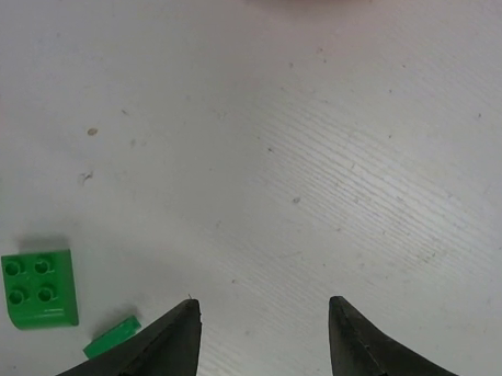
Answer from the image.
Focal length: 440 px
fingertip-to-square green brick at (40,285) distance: 16 cm.
